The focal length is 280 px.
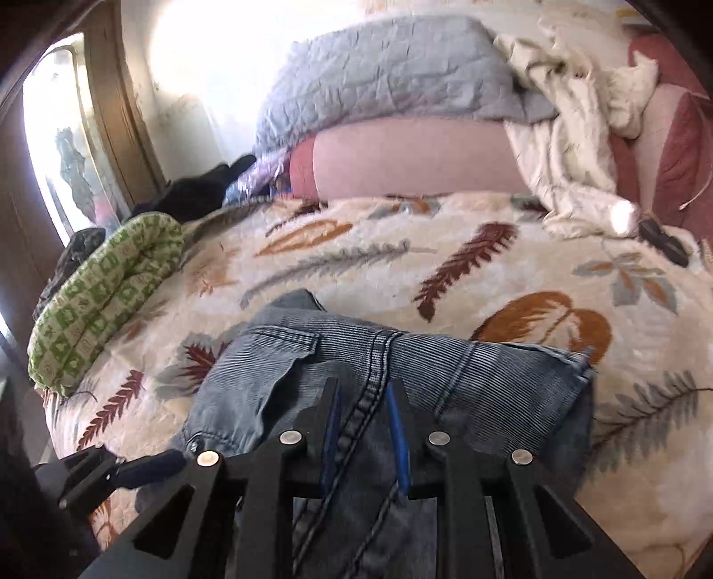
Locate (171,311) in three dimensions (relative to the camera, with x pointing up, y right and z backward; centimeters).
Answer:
(0.4, -31.5, -37.7)

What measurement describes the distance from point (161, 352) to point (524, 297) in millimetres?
454

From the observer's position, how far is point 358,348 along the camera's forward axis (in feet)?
0.49

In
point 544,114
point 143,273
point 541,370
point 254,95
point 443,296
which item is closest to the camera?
point 541,370

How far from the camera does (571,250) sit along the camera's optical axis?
276mm

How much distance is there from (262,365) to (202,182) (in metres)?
0.79

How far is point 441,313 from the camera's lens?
0.26 meters

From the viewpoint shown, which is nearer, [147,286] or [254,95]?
[147,286]

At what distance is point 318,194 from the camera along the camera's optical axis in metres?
0.57

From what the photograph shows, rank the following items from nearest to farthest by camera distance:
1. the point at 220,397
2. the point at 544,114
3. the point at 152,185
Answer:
the point at 220,397 < the point at 544,114 < the point at 152,185

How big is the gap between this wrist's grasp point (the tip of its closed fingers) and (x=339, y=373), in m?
0.02

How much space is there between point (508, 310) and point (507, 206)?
0.839 ft

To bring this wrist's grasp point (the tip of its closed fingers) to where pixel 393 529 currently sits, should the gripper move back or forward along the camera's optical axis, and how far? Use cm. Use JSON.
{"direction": "back", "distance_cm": 3.9}

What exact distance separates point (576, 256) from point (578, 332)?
0.458 ft

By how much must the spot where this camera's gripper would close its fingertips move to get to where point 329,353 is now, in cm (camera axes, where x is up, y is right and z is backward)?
(1.4, -1.9, -2.5)

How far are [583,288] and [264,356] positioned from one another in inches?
12.44

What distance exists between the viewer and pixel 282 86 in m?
0.46

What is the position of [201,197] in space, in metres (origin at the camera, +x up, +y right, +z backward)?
(0.345, -0.473, -0.657)

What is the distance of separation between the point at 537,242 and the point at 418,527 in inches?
13.99

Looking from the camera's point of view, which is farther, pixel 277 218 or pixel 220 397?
pixel 277 218

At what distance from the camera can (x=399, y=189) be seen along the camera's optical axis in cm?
49.6

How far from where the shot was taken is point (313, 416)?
0.09m

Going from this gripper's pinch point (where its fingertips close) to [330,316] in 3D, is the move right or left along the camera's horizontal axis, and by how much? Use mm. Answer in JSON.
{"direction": "left", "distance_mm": 20}

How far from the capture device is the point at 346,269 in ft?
1.14

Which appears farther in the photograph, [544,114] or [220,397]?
[544,114]

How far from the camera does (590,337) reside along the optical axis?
18.3 cm

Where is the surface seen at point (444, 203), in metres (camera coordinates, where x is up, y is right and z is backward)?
(0.191, 0.143, -0.430)
